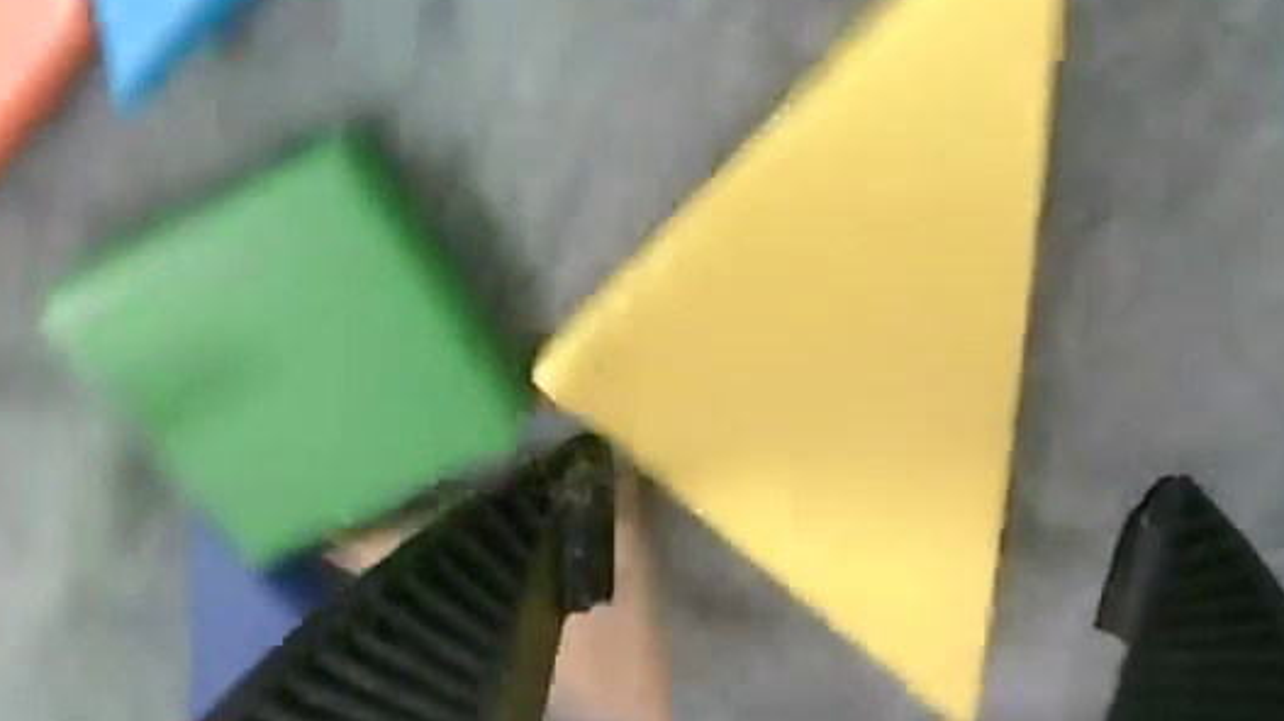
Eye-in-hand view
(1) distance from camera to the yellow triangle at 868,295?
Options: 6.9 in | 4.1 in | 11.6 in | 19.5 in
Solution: 4.1 in
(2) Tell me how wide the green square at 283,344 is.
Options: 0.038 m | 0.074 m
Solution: 0.038 m
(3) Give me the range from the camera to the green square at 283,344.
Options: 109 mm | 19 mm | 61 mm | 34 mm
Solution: 109 mm
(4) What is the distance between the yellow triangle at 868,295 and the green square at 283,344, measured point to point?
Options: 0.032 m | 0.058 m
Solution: 0.058 m
